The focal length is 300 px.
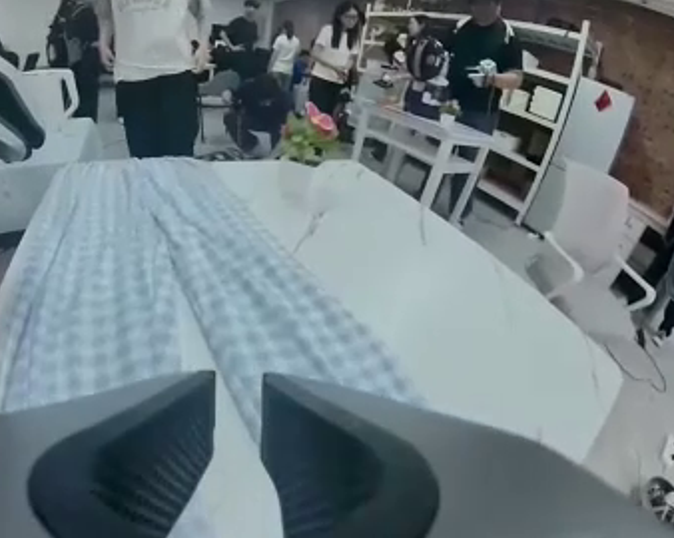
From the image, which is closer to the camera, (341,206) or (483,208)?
(341,206)

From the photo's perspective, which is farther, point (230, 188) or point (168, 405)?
point (230, 188)

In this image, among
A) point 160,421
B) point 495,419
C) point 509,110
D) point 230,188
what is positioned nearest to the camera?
point 160,421

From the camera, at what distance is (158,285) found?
270 millimetres

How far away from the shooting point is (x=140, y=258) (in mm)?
286

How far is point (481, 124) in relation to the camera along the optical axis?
1938mm

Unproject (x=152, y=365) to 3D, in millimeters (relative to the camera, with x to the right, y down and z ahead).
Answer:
(-145, 85, 212)

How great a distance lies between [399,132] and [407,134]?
7.3 cm

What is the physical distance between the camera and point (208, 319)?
264 millimetres

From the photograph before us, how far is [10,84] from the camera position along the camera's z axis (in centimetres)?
13.2

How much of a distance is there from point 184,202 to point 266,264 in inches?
7.07

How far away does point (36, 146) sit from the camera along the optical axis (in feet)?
0.557

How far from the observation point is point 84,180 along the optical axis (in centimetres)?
37.4

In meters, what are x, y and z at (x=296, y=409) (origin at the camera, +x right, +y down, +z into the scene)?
(-0.011, 0.043, 0.088)

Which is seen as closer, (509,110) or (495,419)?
(495,419)

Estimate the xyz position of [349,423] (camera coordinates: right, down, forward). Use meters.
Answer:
(0.005, 0.040, 0.078)

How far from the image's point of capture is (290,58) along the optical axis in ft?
13.317

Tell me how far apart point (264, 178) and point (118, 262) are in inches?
13.97

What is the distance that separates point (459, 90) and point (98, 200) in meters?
2.202

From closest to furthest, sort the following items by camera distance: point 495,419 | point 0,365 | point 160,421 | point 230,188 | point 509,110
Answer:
point 160,421 < point 0,365 < point 495,419 < point 230,188 < point 509,110

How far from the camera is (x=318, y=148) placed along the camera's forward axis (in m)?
0.484

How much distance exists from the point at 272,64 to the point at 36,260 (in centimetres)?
506.9

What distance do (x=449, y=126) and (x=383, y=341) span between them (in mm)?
1844
